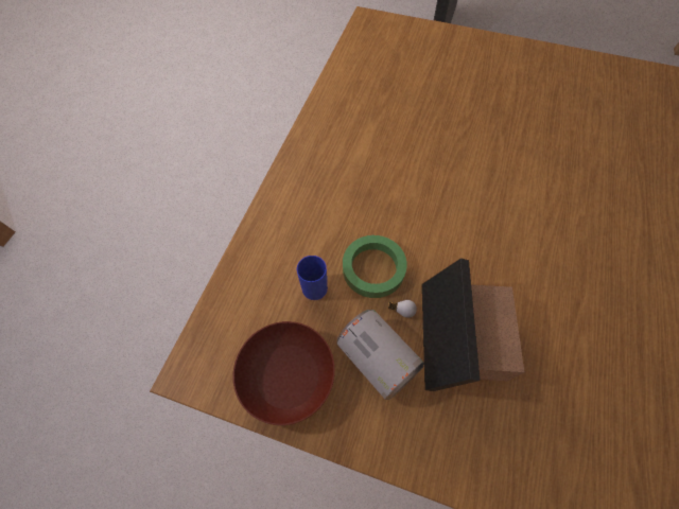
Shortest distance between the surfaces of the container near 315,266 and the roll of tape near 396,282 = 30mm
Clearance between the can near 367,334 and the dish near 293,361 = 13mm
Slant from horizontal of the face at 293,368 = 0 deg
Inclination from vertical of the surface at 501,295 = 90 deg
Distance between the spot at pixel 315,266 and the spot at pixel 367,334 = 148mm
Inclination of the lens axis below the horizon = 62 deg
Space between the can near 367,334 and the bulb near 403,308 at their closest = 29mm
